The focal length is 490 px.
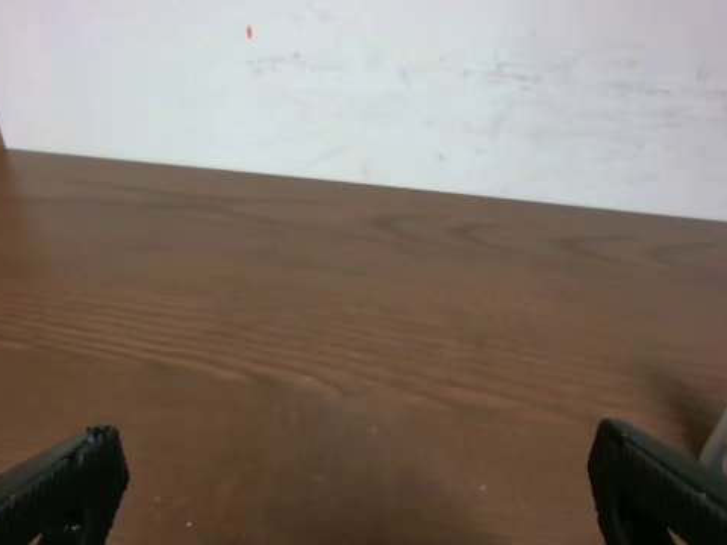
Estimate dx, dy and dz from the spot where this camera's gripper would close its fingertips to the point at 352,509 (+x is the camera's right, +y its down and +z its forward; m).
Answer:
(-0.002, 0.092, 0.166)

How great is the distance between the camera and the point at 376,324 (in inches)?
15.46

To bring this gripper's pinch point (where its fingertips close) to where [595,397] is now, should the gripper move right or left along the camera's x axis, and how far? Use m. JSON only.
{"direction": "right", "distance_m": 0.164}

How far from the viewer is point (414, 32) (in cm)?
51.0

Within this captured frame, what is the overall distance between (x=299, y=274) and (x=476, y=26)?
1.020 feet

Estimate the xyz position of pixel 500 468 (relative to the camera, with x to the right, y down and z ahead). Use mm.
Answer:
(80, 115, 289)

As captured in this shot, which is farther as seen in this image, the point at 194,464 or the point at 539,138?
the point at 539,138

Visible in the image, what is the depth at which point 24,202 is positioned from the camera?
0.538 meters

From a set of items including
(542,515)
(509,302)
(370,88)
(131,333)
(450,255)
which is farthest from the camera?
(370,88)

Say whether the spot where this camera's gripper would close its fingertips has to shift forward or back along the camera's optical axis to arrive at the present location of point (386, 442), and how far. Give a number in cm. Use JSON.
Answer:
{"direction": "forward", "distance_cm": 20.4}

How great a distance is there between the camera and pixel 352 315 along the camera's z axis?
40.2 centimetres

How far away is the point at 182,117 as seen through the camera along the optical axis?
0.580m

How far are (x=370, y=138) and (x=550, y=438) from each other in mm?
386

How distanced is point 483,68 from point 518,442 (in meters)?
0.388

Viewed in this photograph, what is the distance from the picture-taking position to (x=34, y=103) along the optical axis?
0.603m

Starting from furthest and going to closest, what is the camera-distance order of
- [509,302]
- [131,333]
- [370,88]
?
[370,88]
[509,302]
[131,333]

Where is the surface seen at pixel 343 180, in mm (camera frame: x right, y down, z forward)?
(-26, -114, 614)

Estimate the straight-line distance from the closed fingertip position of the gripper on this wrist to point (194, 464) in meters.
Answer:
0.217

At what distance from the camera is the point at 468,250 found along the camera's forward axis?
1.649 feet

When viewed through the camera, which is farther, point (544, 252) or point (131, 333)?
point (544, 252)

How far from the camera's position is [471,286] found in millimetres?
448

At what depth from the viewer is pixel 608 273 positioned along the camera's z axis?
0.493 meters

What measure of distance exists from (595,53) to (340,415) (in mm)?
448

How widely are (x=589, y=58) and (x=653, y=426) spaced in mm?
373

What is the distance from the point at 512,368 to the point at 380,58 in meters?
0.353

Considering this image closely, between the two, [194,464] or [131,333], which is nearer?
[194,464]

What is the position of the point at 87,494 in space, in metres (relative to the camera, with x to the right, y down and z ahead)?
(-0.047, 0.038, 0.081)
